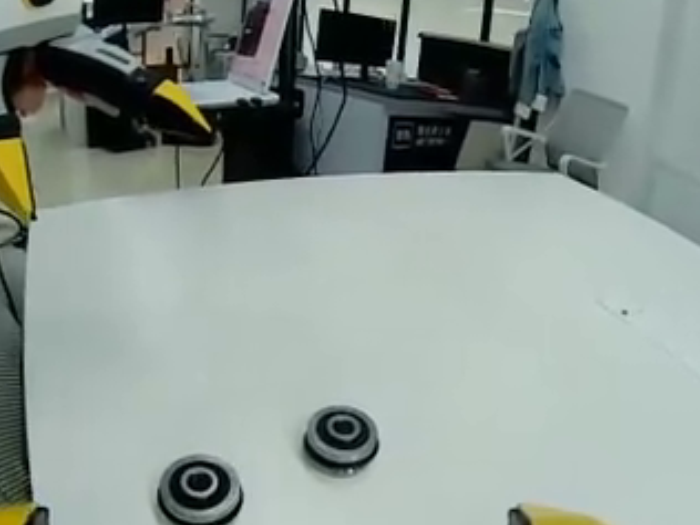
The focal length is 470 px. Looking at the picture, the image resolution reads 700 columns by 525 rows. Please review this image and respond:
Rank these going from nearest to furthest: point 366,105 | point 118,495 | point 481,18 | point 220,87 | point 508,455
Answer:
point 118,495 → point 508,455 → point 220,87 → point 366,105 → point 481,18

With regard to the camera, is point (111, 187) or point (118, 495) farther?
point (111, 187)

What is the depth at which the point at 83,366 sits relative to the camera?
28.8 cm

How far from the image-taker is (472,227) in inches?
25.65

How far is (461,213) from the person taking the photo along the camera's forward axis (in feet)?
2.28

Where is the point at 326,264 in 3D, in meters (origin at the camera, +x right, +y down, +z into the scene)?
(-0.024, 0.002, 0.484)

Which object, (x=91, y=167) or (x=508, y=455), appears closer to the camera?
(x=508, y=455)

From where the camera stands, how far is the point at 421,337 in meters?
0.39

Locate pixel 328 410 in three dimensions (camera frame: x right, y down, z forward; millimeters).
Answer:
(-11, 89, 272)

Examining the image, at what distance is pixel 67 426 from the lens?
0.24 m

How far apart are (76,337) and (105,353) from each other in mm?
33

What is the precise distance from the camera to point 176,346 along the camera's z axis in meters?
0.33

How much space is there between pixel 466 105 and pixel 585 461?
7.527 ft

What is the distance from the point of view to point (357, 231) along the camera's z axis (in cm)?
57.5

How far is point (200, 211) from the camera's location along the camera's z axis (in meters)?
0.57

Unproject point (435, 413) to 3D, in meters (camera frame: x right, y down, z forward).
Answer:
(0.061, 0.102, 0.309)

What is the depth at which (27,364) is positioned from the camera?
0.908 feet

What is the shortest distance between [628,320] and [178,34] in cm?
478.3

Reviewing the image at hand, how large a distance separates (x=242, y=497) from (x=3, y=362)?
0.748 feet

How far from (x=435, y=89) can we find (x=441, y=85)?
2.320 feet

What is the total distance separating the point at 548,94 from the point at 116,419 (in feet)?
8.44

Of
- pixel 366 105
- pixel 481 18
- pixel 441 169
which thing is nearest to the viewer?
pixel 366 105

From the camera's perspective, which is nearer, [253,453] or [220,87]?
[253,453]
